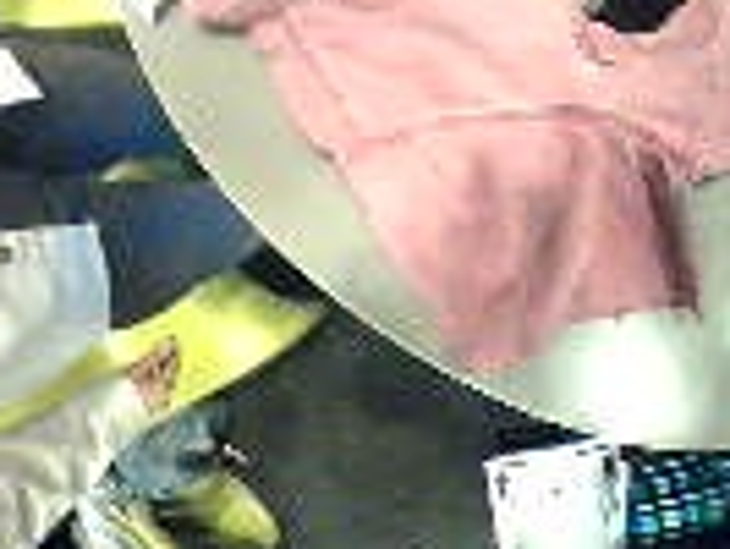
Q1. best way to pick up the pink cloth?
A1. Pinch a loose fold and lift gently.

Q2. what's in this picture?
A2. A pink garment lies on a pale, round-edged surface, with yellow, white and dark blue items below it on a dark floor.

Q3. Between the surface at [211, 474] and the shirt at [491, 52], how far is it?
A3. Somewhere around 1.54 metres.

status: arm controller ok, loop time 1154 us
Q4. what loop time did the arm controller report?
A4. The arm controller reported a loop time of 1154 us.

